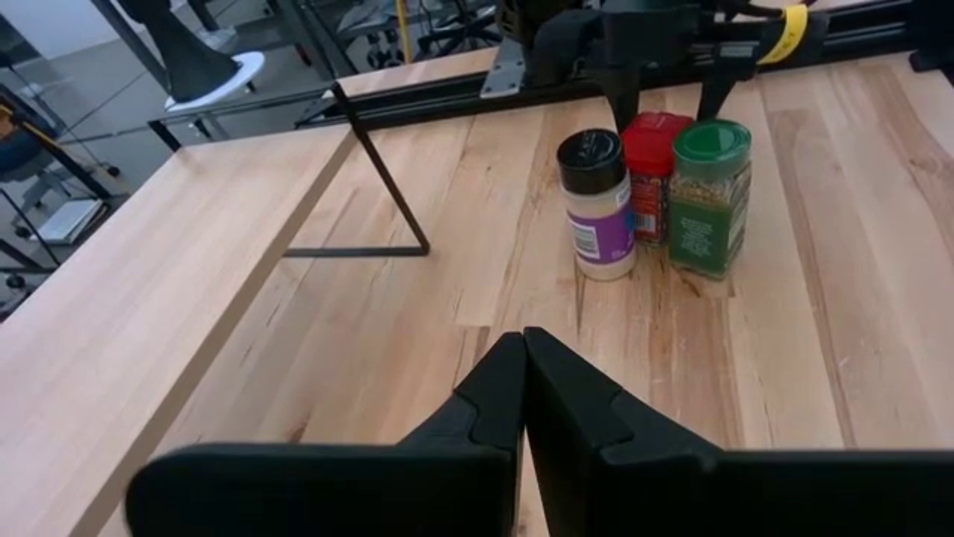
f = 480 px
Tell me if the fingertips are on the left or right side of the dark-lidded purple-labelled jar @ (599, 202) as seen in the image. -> Left
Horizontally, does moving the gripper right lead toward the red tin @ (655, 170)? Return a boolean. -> True
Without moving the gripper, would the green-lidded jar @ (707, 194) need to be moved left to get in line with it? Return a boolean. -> True
